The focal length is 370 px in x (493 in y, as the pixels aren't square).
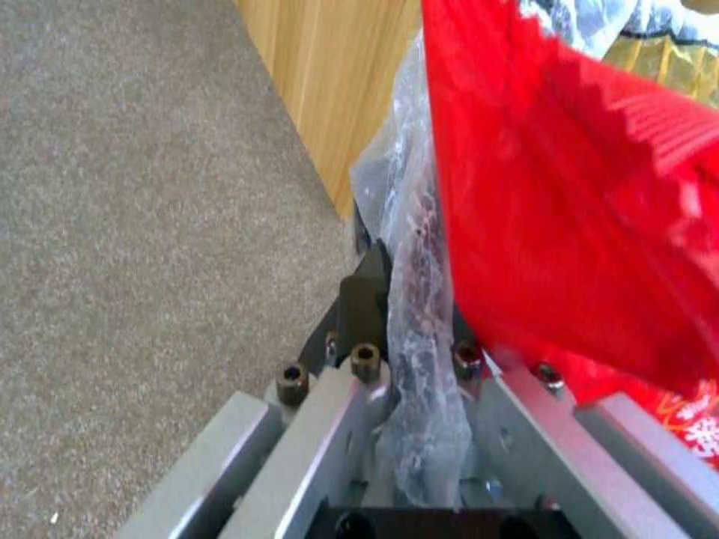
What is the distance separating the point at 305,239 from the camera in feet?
1.416

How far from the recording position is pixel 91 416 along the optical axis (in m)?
0.291

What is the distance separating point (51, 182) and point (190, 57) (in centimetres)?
22.4

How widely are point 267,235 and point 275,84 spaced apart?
0.684 ft

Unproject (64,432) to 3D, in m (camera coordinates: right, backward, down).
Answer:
(-0.228, -0.281, 0.095)

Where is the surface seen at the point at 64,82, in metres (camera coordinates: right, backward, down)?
(-0.345, -0.424, -0.166)

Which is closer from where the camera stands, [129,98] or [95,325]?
[95,325]

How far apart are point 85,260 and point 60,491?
156 millimetres

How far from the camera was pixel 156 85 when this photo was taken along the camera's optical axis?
46.5 cm

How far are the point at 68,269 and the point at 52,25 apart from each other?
28.7cm

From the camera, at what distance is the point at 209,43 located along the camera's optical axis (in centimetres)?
53.2

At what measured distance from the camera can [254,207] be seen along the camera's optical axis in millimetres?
429

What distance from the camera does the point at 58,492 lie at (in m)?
0.264

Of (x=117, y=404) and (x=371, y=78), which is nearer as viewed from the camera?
(x=117, y=404)

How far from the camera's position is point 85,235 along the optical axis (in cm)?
35.3

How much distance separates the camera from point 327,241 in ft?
1.443

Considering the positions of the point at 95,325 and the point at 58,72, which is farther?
the point at 58,72

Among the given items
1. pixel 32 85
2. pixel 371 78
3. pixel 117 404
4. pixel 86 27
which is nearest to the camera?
pixel 117 404

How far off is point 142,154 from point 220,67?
0.164 metres

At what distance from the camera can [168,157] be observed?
423 millimetres

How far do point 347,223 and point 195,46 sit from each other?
30.1cm

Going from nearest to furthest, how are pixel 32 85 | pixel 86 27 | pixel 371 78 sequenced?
pixel 371 78, pixel 32 85, pixel 86 27

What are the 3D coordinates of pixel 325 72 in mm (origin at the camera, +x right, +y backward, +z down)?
(-37, -411, -168)
